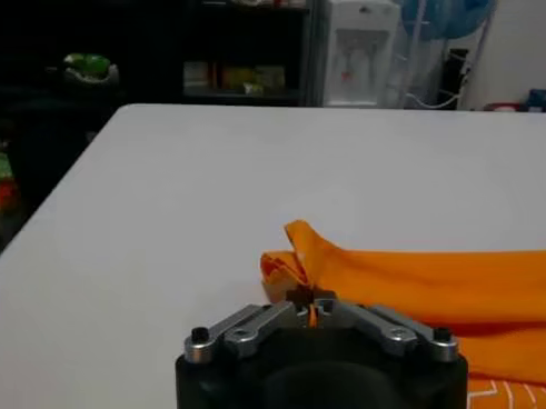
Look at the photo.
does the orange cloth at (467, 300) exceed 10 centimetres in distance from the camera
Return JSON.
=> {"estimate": true}
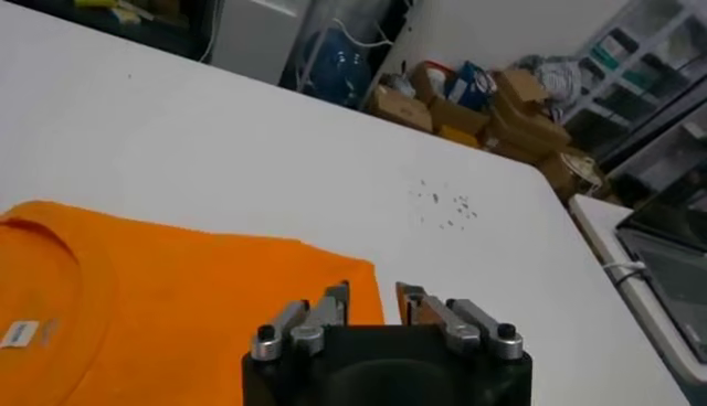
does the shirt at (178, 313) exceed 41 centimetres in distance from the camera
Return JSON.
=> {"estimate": false}
